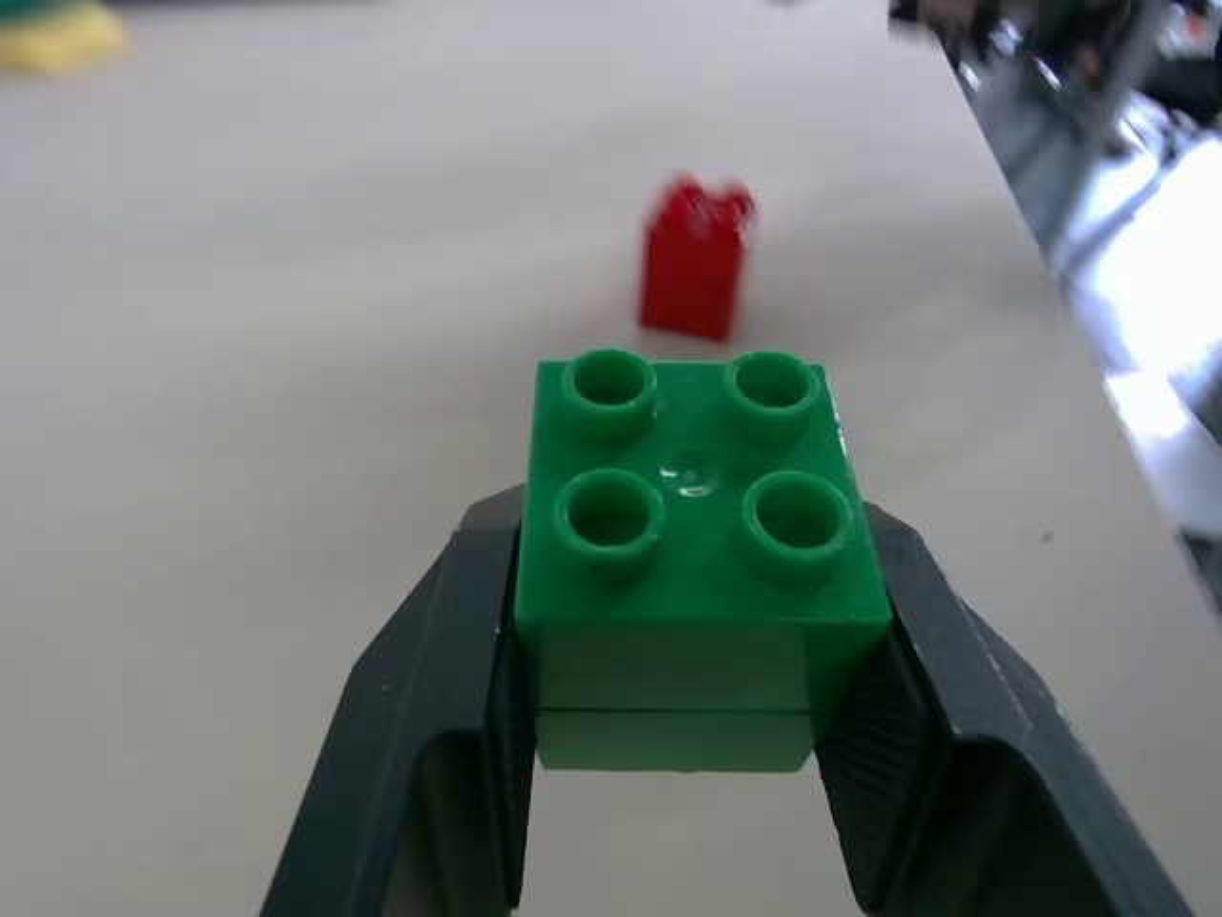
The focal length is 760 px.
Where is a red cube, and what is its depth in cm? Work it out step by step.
Position in the image: (697, 228)
Edges: (680, 333), (706, 192)
Apparent span = sqrt((706 - 680)**2 + (333 - 192)**2) = 143 px
True span ~ 4.5 cm
Depth = focal length * true span / apparent span = 760 * 4.5 / 143 = 23.9 cm
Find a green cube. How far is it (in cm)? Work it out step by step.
Position in the image: (701, 577)
Edges: (523, 524), (873, 551)
Apparent span = sqrt((873 - 523)**2 + (551 - 524)**2) = 351 px
True span ~ 3.3 cm
Depth = focal length * true span / apparent span = 760 * 3.3 / 351 = 7.1 cm
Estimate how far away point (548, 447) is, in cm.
7.8
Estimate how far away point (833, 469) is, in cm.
7.6
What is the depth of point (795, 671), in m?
0.07
